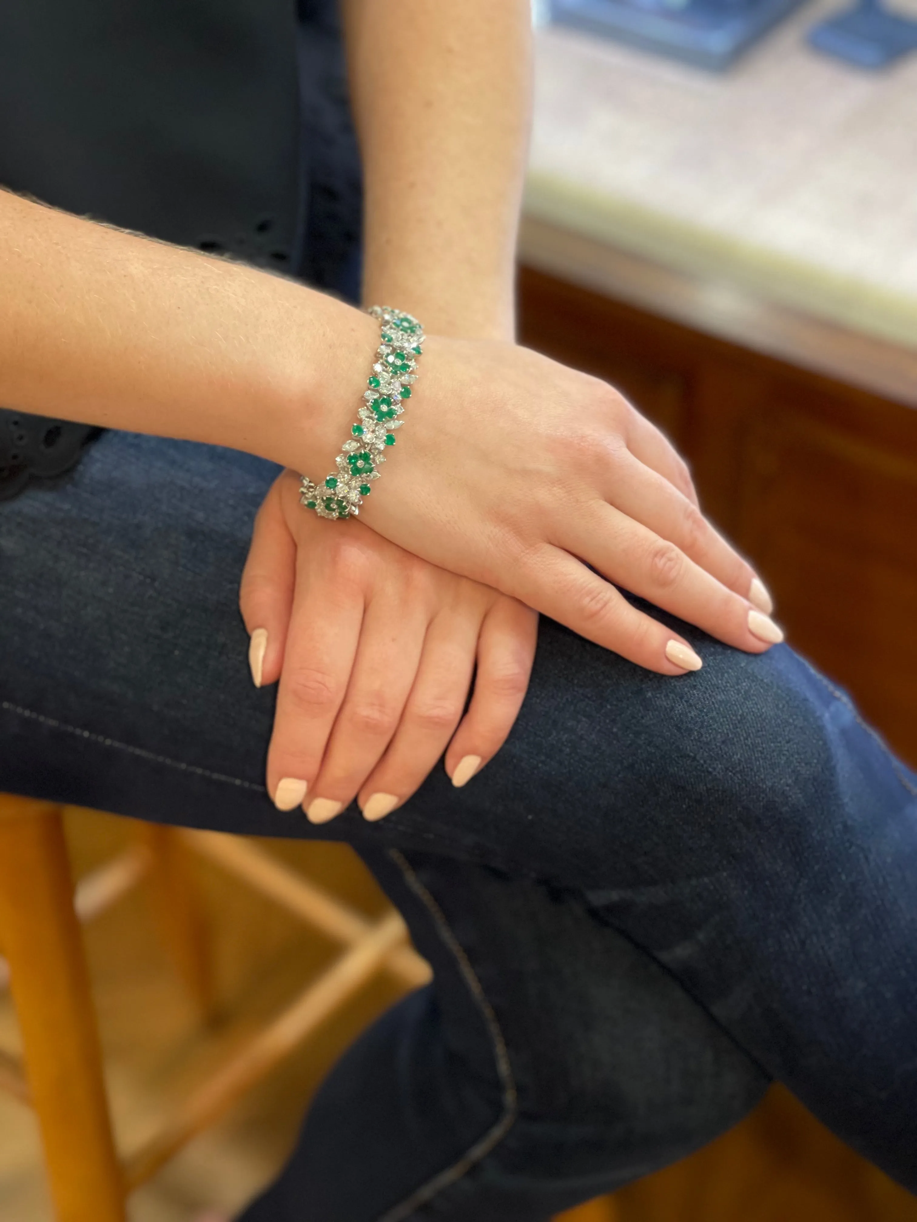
Please report the distance between the lens and the emerald and diamond bracelet. Report lengths in centimeters. Round it.
Answer:
53
What's the depth to the wooden stool rung at <268, 1049> (centimeters)? Round it.
Answer:
82
Tell me the distance from the camera to point <628, 182>. Report lengths in centimeters. Round it.
Answer:
82
What is the distance between the camera and point <874, 569> (centimeters)? Round it.
Answer:
89
What is the depth value of point <253, 314> (centimeters)? Round it.
Answer:
52
